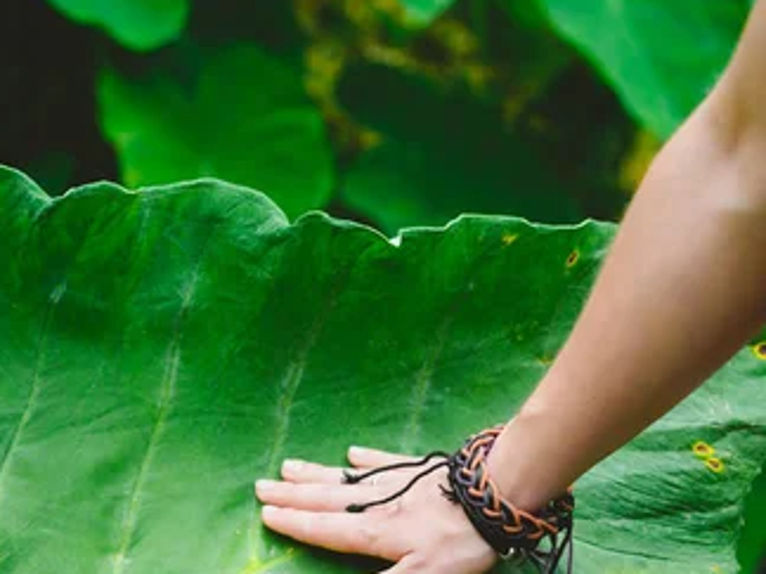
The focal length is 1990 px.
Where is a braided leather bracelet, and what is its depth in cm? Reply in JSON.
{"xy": [495, 513], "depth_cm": 121.2}
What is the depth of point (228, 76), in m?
2.290
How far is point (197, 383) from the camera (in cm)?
128.7
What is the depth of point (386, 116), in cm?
242.0
